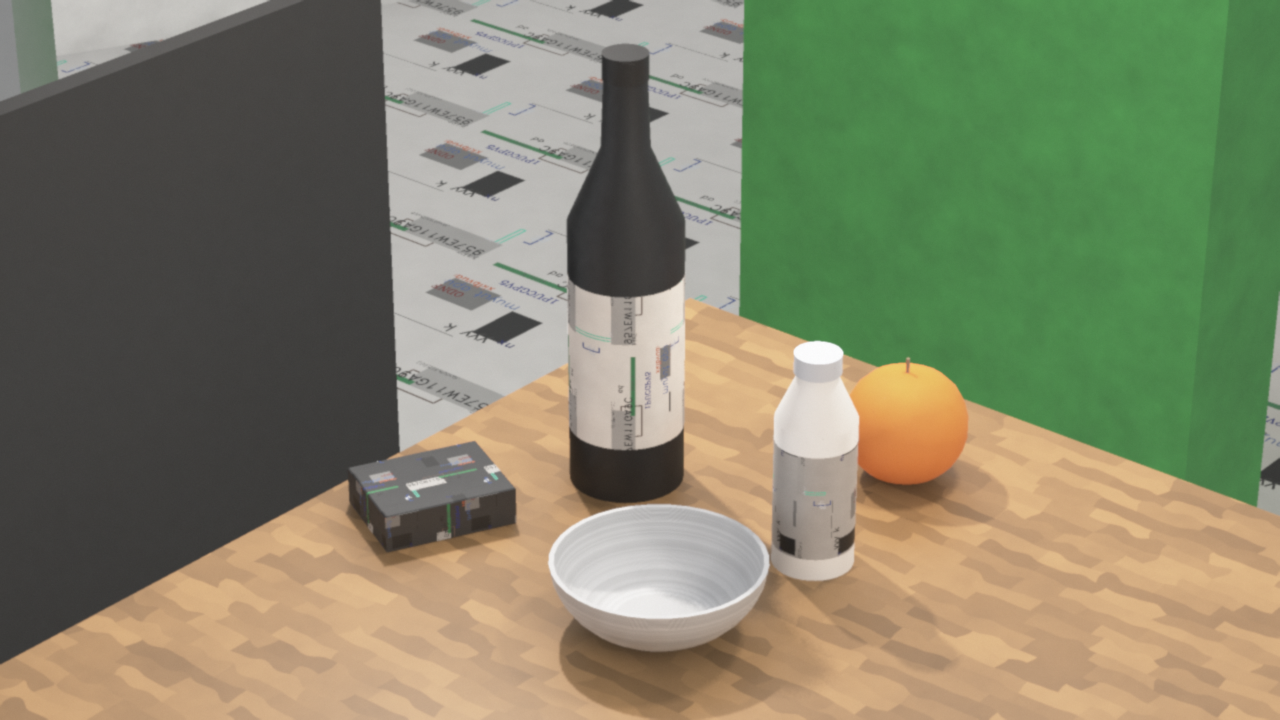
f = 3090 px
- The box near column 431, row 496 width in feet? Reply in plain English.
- The box near column 431, row 496 is approximately 0.3 feet in width.
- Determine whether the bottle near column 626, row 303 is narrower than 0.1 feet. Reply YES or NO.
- NO
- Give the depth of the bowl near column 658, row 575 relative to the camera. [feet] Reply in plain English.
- The camera depth at the bowl near column 658, row 575 is 6.3 feet.
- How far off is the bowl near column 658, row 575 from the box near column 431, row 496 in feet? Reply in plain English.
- The 3D distance between the box near column 431, row 496 and the bowl near column 658, row 575 comes to 0.5 feet.
